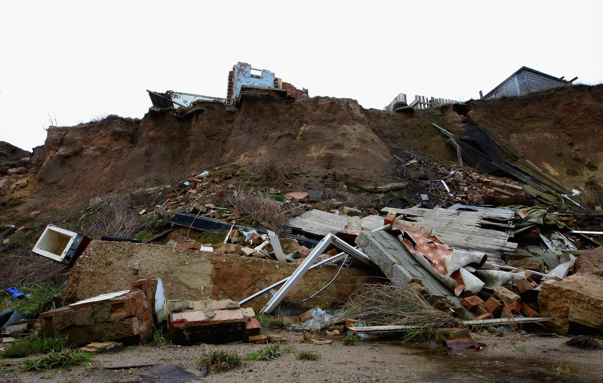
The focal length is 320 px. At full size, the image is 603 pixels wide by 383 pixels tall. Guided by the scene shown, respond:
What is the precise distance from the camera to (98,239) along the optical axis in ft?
23.3

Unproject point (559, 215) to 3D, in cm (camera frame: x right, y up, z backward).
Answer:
(635, -58, -779)

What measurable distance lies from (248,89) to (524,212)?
10634mm

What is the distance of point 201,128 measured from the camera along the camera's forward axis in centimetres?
1364

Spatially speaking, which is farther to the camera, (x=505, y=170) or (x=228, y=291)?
(x=505, y=170)

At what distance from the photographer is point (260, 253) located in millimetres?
4938

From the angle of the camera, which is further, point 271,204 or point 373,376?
point 271,204

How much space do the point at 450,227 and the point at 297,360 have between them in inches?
211

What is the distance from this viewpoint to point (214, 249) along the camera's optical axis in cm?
538

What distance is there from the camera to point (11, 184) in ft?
43.2

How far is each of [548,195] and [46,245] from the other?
1298 cm

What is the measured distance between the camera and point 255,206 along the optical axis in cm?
759

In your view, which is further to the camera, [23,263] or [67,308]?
[23,263]

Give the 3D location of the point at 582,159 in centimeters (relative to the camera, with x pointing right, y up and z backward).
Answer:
(1111, 126, -1253)

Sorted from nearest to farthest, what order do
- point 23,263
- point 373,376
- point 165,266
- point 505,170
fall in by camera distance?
point 373,376
point 165,266
point 23,263
point 505,170

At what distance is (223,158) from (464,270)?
34.6 ft

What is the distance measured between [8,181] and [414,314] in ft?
55.0

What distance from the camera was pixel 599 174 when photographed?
1217 cm

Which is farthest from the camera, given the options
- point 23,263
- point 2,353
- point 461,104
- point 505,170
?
point 461,104

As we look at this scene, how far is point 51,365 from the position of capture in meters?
2.05

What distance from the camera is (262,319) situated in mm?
3750

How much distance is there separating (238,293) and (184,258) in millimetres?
817

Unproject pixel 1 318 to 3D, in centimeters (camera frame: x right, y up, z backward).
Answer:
(-350, -148, -370)
